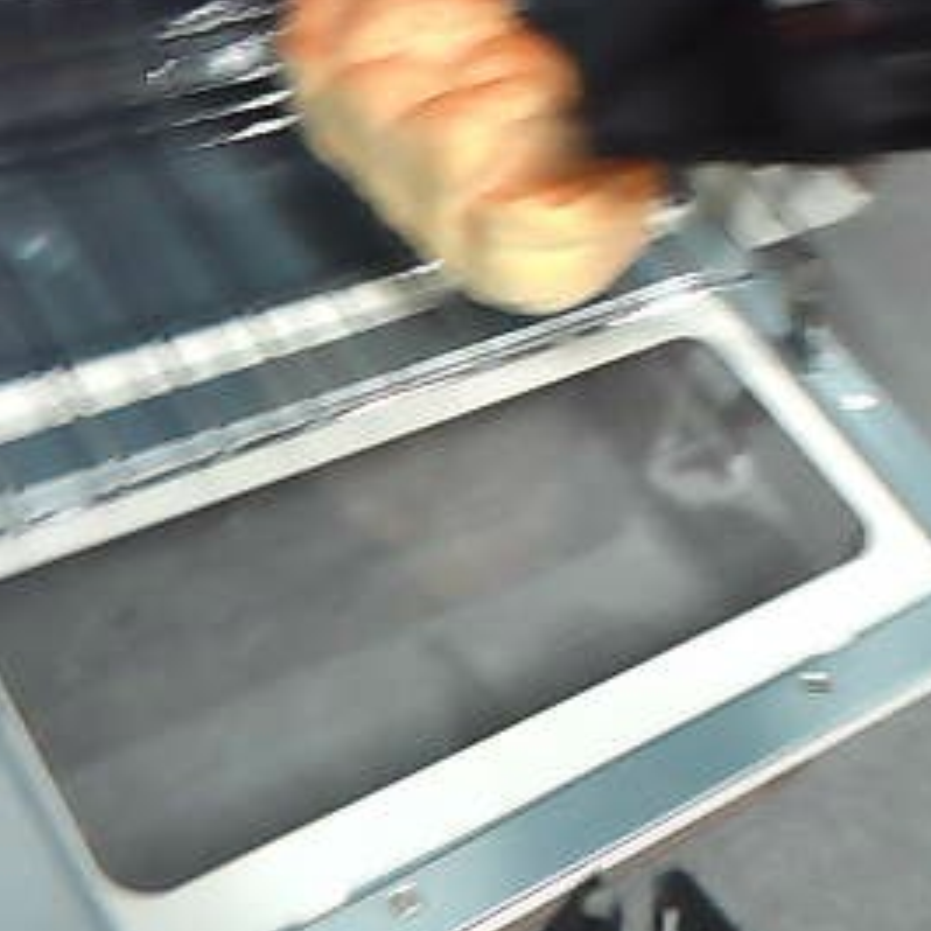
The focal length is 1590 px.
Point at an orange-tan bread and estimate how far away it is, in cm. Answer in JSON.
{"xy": [439, 103], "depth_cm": 37.4}
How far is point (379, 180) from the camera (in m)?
0.40
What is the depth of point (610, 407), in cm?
49.7
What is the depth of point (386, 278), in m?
0.43
